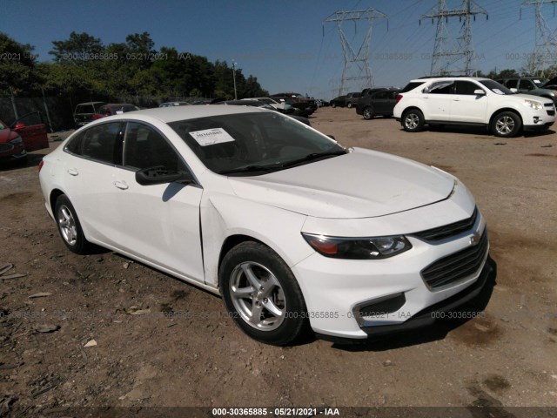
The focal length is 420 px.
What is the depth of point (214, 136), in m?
3.403
